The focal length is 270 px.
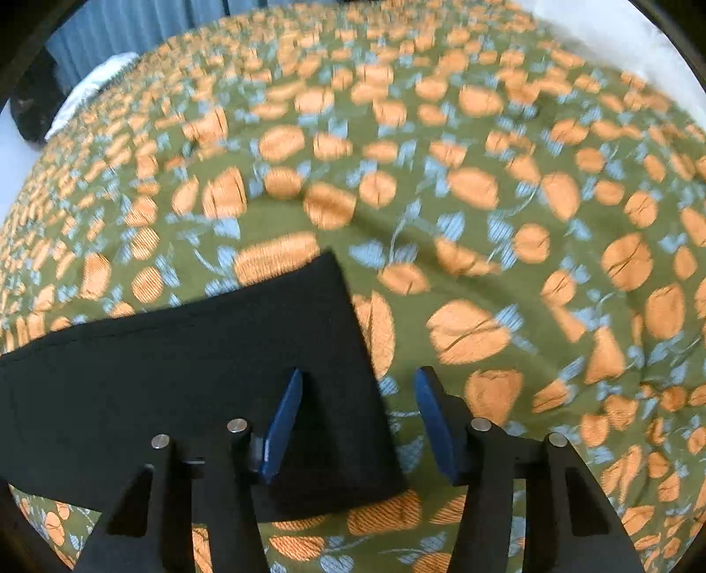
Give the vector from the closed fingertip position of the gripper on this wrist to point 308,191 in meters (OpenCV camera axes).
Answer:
(-0.030, -0.102, 0.019)

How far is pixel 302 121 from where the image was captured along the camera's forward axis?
185 mm

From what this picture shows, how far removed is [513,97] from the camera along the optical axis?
0.647 feet

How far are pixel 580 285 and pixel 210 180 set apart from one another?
10.12 inches

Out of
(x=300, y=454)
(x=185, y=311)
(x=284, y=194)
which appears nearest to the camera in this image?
(x=300, y=454)

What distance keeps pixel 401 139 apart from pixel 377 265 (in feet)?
0.379

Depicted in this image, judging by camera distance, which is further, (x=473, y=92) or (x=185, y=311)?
(x=473, y=92)

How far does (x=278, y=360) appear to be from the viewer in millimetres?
110

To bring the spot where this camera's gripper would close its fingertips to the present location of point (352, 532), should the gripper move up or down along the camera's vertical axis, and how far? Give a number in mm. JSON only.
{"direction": "down", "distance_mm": 59}

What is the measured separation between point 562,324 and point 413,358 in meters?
0.086

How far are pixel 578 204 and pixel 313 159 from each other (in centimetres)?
20.7

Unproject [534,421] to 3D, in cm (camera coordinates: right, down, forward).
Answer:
(8.1, 5.5, 9.8)

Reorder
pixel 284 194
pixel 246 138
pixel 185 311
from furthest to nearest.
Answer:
pixel 246 138, pixel 284 194, pixel 185 311

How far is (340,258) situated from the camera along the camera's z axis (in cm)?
12.8

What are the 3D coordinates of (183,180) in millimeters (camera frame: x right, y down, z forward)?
(-138, -97, 166)

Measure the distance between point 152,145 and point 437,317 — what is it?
34.5cm

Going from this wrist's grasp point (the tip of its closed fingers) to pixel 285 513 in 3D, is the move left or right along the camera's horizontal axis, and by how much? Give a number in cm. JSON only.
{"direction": "left", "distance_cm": 3.2}

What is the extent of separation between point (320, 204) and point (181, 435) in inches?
5.56

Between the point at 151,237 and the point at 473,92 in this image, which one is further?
the point at 473,92

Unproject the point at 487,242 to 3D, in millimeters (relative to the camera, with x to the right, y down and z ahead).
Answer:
(67, -32, 129)

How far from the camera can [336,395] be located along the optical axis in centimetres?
10.5

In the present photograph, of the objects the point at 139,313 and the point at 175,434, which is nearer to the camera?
the point at 175,434

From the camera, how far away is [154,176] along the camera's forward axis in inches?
6.91

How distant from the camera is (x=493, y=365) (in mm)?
107

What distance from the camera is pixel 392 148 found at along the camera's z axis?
166mm

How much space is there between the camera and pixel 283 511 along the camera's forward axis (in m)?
0.087

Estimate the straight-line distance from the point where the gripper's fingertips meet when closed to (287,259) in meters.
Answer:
0.068
